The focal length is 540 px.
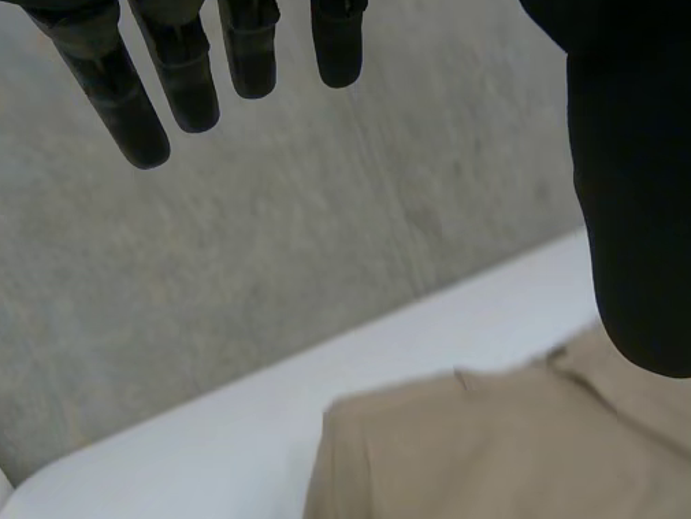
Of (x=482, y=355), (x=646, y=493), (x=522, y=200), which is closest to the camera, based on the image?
(x=646, y=493)

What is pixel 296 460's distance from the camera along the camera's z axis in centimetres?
47.5

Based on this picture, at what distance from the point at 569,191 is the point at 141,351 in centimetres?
61.5

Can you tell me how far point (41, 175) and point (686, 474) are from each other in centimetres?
65.5

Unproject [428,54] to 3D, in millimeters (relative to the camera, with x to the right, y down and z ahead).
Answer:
(104, -255, 677)

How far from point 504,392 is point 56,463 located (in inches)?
21.64

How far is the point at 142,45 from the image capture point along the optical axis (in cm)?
59.7

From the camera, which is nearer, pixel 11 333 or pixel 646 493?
pixel 646 493

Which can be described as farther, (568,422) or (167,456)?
(167,456)

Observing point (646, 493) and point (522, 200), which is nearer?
point (646, 493)

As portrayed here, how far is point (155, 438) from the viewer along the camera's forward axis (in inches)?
24.18

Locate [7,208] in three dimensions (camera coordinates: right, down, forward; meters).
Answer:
(-0.374, -0.056, 0.600)

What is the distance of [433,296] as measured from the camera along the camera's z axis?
72.4 cm

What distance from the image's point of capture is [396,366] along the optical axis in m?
0.575

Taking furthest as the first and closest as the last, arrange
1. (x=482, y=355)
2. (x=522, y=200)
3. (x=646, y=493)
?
(x=522, y=200) > (x=482, y=355) > (x=646, y=493)

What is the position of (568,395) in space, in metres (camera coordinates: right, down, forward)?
(0.173, 0.105, 0.408)

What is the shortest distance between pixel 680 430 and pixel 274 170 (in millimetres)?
492

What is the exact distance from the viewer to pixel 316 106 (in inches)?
25.84

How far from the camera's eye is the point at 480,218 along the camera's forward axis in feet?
2.406

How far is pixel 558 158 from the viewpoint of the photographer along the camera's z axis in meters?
0.746

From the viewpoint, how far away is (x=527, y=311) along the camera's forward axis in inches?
23.02

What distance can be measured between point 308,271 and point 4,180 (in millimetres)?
354

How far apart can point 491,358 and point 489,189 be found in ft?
0.948
